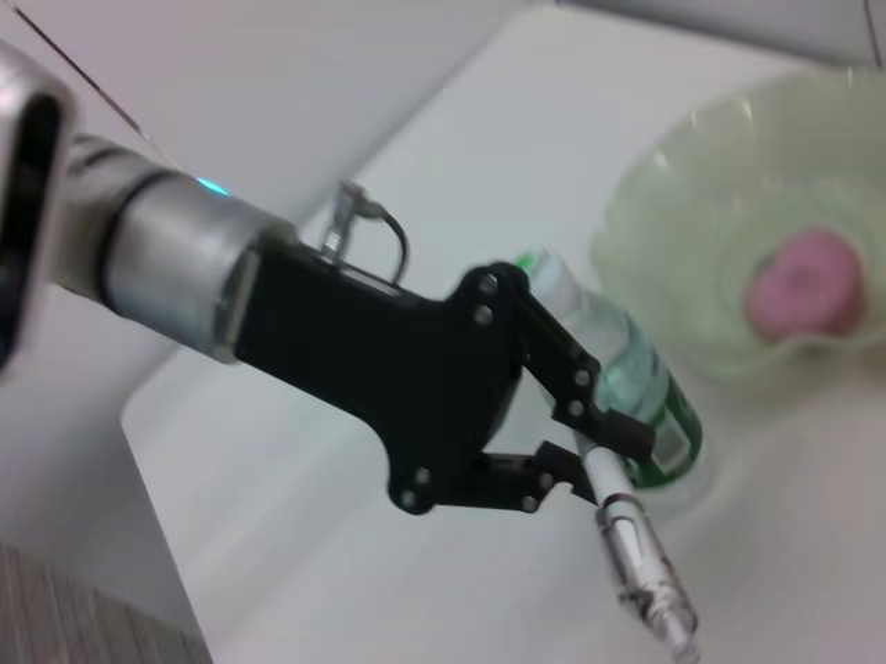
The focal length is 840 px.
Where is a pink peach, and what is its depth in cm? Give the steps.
Pixel: (816, 282)
Edge pixels: (790, 238), (815, 337)
Apparent span = √((815 - 790)² + (337 - 238)²) = 102 px
True span ≈ 5.7 cm
Depth = focal length × true span / apparent span = 840 × 5.7 / 102 = 46.9 cm
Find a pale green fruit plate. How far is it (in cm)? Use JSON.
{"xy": [694, 262], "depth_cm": 55.7}
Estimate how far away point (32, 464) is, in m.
0.852
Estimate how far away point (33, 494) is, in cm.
86.8
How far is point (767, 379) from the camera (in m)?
0.486
